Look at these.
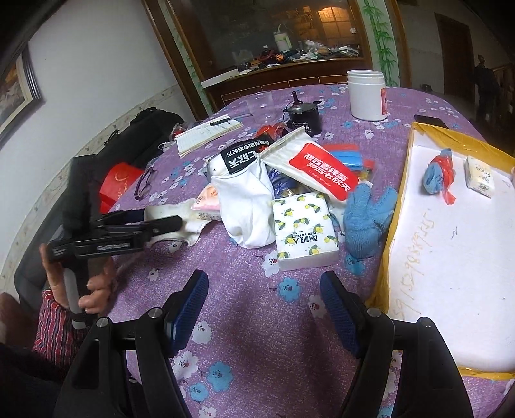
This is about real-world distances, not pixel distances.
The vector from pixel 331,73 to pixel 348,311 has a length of 1301 mm.
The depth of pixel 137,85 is 1135 mm.
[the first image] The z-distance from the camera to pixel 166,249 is 246 mm.
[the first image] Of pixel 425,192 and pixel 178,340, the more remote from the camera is pixel 425,192.
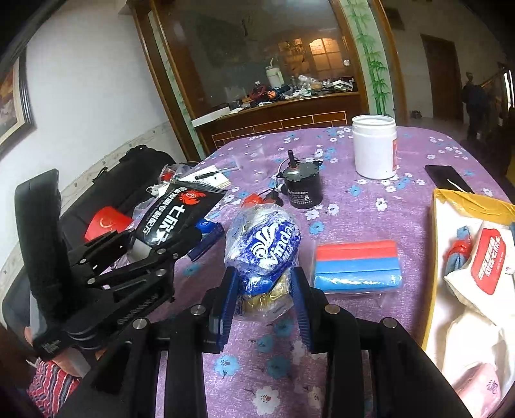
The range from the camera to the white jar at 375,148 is 277 mm.
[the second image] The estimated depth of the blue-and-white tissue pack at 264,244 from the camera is 113 mm.
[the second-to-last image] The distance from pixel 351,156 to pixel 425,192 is 105 mm.
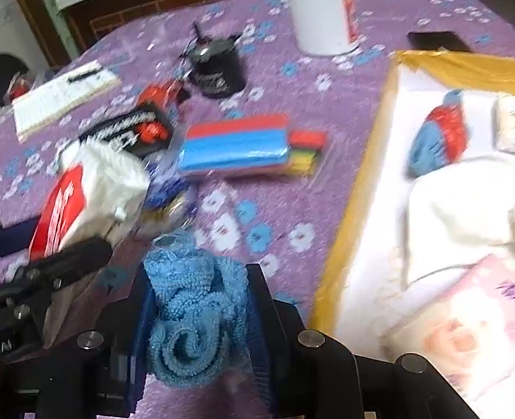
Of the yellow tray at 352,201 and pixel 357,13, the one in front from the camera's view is the yellow tray at 352,201.
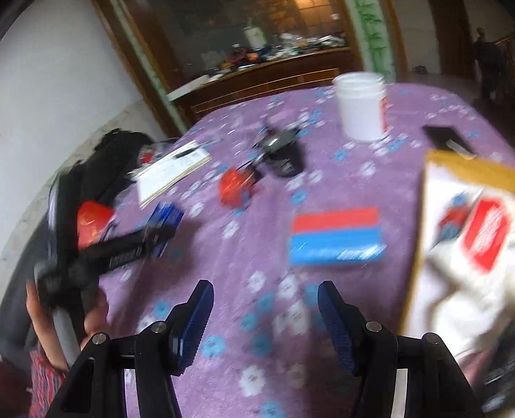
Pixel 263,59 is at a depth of 1029 mm.
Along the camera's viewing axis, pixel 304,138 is 379 mm out.
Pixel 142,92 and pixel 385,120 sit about 1707 mm from each other.
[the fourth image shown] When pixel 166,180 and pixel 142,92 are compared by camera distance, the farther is pixel 142,92.
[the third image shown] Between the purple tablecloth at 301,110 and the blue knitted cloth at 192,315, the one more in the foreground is the blue knitted cloth.
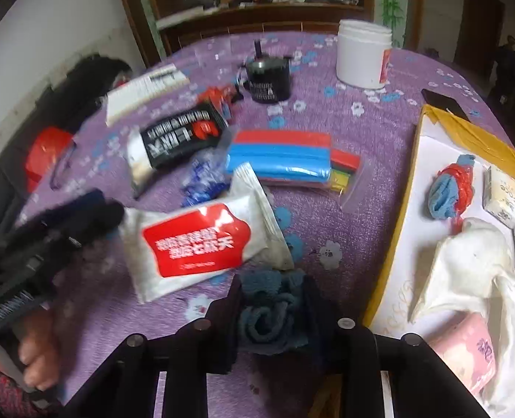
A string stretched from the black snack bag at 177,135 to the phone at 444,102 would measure 411 mm.
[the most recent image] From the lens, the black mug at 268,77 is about 252 mm away.
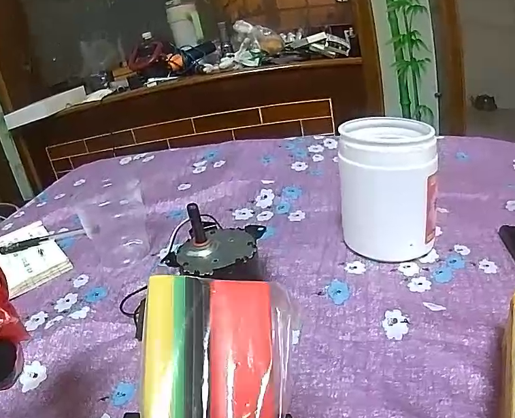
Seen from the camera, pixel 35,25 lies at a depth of 1372 mm.
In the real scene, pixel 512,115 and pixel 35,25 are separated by 4234 mm, point to point.
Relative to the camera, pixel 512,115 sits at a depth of 3772 mm.
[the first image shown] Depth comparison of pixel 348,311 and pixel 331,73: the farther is pixel 331,73.
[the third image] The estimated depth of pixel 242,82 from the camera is 386 mm.
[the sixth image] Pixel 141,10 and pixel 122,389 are 1379 mm apart.
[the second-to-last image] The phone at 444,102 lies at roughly 255 mm from the camera.
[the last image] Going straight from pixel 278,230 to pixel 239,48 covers 952 mm.
